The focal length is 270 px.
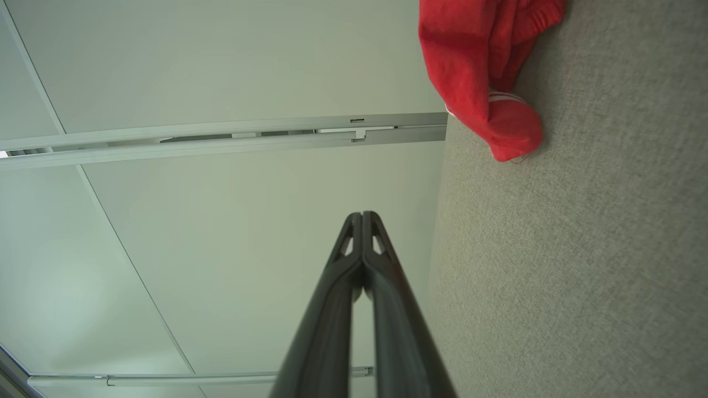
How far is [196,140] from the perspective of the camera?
0.549m

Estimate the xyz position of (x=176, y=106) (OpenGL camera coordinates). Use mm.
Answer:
(-349, 176, -521)

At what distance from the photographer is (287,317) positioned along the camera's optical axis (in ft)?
2.482

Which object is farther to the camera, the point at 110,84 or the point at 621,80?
the point at 110,84

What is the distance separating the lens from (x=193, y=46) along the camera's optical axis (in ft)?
1.574

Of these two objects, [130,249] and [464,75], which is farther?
[130,249]

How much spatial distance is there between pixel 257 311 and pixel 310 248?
26.2cm

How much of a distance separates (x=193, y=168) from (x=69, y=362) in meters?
0.911

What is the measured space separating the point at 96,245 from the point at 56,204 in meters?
0.127

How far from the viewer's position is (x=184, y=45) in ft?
1.574

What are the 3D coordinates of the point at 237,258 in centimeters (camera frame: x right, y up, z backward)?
(-29.4, -15.3, -67.4)

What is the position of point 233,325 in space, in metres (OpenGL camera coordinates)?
(-0.350, -0.369, -0.772)

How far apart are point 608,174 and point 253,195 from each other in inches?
23.21

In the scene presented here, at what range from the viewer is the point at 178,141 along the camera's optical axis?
54.8cm

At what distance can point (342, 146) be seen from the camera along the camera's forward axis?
552 mm

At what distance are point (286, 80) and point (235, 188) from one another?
254 millimetres

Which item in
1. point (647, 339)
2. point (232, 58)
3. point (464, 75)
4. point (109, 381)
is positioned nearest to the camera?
point (647, 339)

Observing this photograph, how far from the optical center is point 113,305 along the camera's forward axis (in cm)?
74.1

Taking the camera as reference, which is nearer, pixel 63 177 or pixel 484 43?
pixel 484 43

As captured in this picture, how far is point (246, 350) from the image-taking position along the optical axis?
2.676 feet

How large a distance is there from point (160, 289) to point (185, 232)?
0.216 metres

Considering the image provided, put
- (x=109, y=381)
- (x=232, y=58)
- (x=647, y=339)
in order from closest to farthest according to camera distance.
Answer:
(x=647, y=339) < (x=232, y=58) < (x=109, y=381)

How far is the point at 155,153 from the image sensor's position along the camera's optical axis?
1.817 ft
